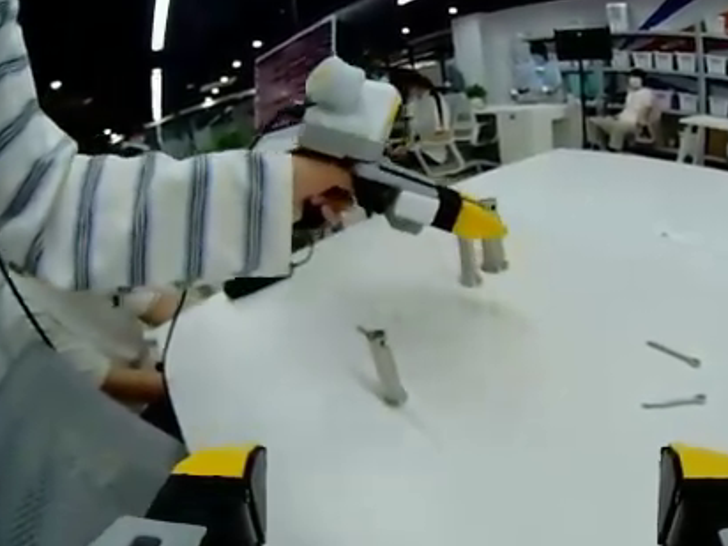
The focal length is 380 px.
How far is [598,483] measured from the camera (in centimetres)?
16.1

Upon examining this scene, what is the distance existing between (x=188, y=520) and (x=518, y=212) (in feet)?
1.992

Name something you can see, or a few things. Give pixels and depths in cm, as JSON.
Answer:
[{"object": "loose cotter pins", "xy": [675, 401], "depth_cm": 18.4}, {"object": "striped sleeve", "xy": [133, 216], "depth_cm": 24.1}]

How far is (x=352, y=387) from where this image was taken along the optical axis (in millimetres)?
304

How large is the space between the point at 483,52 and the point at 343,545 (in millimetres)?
6530

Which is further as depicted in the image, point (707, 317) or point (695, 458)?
point (707, 317)

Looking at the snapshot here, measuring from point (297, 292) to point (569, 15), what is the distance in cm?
591.7

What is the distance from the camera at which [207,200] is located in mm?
262

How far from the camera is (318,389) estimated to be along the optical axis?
1.022 feet

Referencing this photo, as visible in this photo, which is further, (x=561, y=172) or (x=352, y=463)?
(x=561, y=172)

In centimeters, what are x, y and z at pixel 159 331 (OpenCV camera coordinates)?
(-31.2, 8.1, 50.0)

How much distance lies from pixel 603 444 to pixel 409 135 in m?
2.420

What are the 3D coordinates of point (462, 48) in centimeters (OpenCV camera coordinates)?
(141.2, -374.3, 525.7)

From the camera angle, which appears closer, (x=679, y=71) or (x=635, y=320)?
(x=635, y=320)

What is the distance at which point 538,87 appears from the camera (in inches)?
157.22

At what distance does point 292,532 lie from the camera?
19.1 centimetres

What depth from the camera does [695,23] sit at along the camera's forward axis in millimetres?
2499

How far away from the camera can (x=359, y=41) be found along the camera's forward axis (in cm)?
177.4
